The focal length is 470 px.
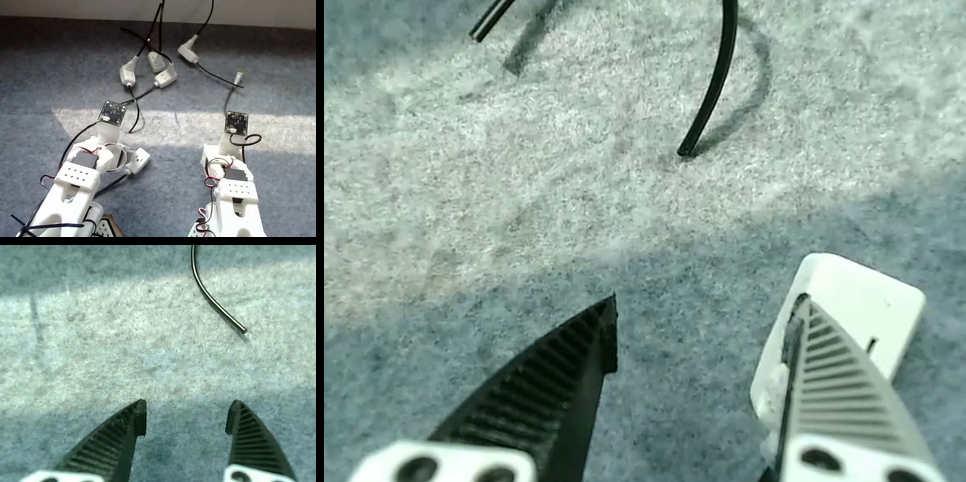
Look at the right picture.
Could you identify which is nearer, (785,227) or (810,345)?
(810,345)

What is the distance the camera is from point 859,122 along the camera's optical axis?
0.475 ft

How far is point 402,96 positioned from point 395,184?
0.028 meters

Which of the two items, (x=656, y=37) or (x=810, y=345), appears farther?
(x=656, y=37)

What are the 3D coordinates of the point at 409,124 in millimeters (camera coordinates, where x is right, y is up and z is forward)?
(-73, 36, 148)

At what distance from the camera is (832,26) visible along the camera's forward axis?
0.481ft

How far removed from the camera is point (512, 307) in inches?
5.57

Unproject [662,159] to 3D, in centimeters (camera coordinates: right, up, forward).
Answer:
(0.5, 2.4, 14.3)

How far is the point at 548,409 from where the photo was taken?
86 millimetres

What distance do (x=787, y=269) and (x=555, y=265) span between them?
2.70 inches

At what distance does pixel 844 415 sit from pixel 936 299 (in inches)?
3.01

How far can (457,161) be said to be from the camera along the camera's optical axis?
14.6cm

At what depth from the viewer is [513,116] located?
0.146m

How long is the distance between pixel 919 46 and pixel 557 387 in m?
0.143

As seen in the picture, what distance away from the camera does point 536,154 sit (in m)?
0.144

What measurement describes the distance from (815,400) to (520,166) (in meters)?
0.103

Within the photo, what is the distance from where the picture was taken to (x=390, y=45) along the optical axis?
151 millimetres

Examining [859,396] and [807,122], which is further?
[807,122]

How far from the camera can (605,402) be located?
139mm

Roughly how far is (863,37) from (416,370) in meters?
0.168

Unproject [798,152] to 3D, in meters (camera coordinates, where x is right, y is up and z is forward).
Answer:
(0.046, 0.027, 0.144)
